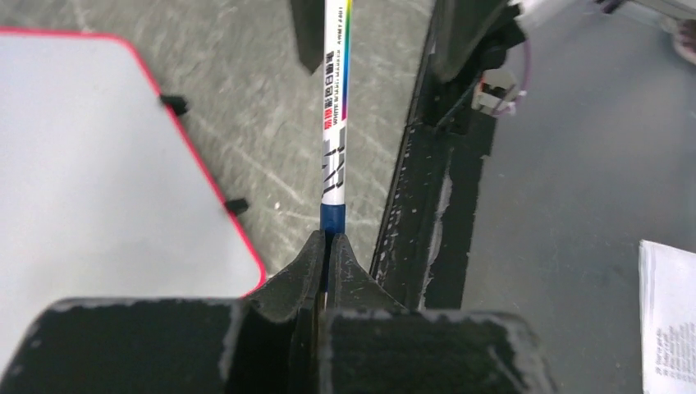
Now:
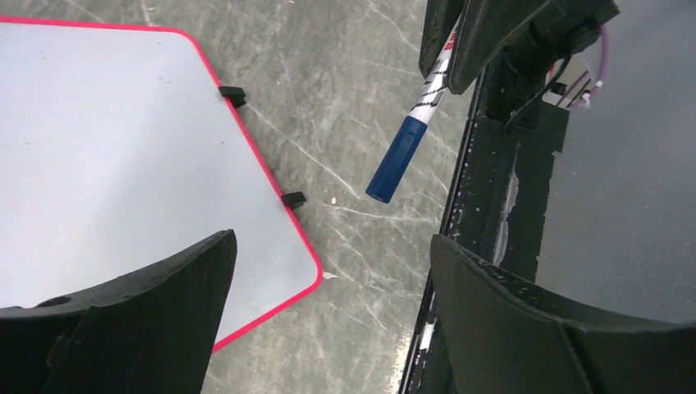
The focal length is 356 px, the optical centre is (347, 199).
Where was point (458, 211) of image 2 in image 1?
[396, 212]
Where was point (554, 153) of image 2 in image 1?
[483, 157]
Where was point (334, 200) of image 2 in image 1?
[277, 205]
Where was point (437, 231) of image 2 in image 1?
[377, 232]
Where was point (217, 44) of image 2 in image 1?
[157, 51]
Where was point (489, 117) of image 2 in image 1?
[425, 124]
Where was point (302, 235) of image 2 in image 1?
[245, 240]
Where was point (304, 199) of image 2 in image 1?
[247, 205]
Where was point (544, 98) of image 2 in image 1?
[474, 106]
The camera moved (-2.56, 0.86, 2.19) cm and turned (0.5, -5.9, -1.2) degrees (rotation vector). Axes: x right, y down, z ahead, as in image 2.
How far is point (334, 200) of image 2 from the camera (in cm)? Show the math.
Match in image 1: (277, 205)
Lens distortion: small
With the camera's turn undone = (277, 205) rotated by (-0.5, 5.9, 1.2) degrees = (314, 207)
Parallax in x = 314 - 334 = -20 px
Pixels from centre = 314 - 347 = -33 px
Depth = (focal length · move right - pixels from centre · move ahead) / parallax = (356 · (-2.56) - (-33) · 2.19) / (-20) = (-911.36 - (-72.27)) / (-20) = -839.09 / (-20) = 42.0 cm
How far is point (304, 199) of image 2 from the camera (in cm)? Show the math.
Match in image 1: (247, 205)
Lens distortion: small
With the camera's turn undone = (247, 205) rotated by (-0.5, 5.9, 1.2) degrees = (285, 206)
Parallax in x = 285 - 304 = -19 px
Pixels from centre = 285 - 347 = -62 px
Depth = (focal length · move right - pixels from centre · move ahead) / parallax = (356 · (-2.56) - (-62) · 2.19) / (-19) = (-911.36 - (-135.78)) / (-19) = -775.58 / (-19) = 40.8 cm
